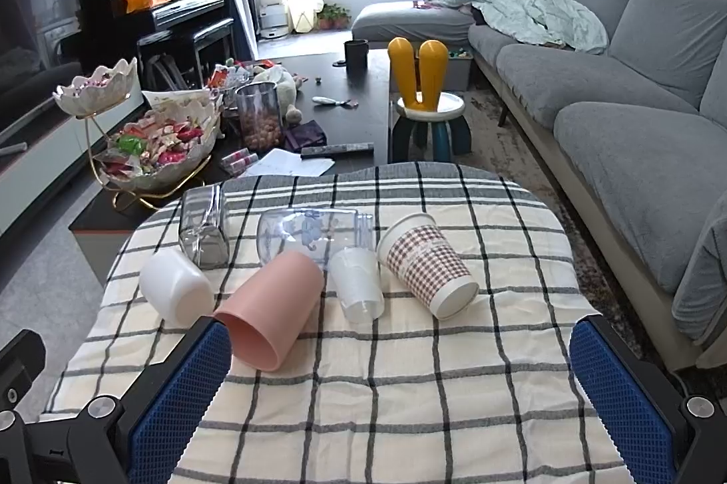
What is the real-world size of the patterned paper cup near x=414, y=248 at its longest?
10.5 cm
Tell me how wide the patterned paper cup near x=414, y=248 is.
5.5 cm
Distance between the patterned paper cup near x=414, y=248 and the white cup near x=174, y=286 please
23.8 cm
